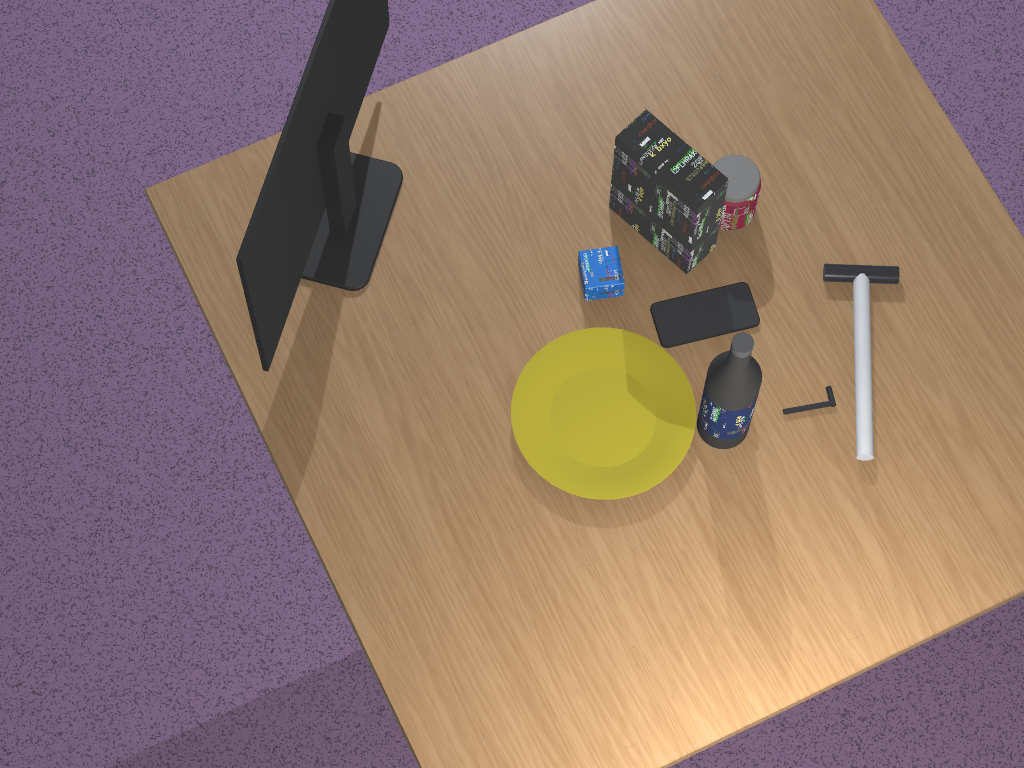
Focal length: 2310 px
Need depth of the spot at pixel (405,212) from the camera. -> ~3.49 meters.
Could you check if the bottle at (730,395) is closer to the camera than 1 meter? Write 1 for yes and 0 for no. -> 0
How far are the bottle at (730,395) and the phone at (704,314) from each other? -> ~0.28 meters.
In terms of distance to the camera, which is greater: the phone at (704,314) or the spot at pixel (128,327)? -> The spot at pixel (128,327).
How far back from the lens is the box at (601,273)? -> ~3.41 meters.
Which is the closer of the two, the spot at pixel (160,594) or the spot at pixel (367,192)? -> The spot at pixel (367,192).
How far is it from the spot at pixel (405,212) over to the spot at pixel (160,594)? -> ~0.94 meters.
